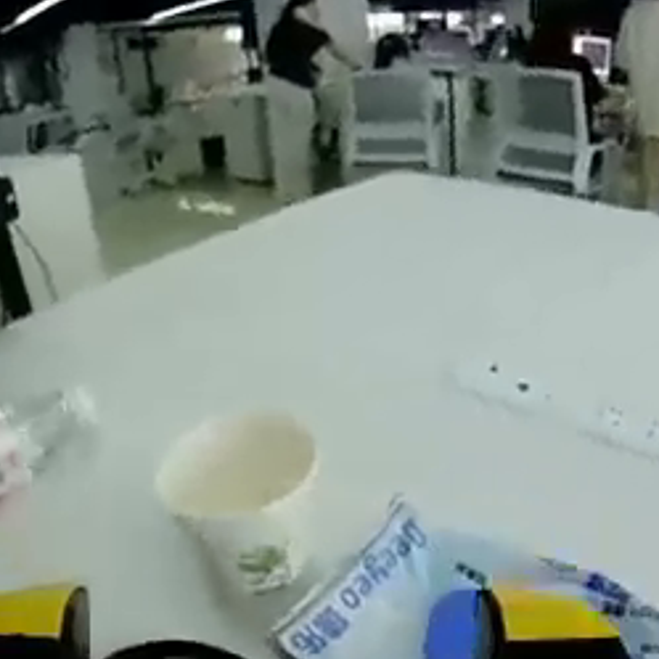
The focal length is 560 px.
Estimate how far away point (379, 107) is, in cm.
276.3
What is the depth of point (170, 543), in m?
0.302
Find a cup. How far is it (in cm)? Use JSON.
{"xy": [234, 477], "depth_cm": 27.1}
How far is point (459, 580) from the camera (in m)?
0.246
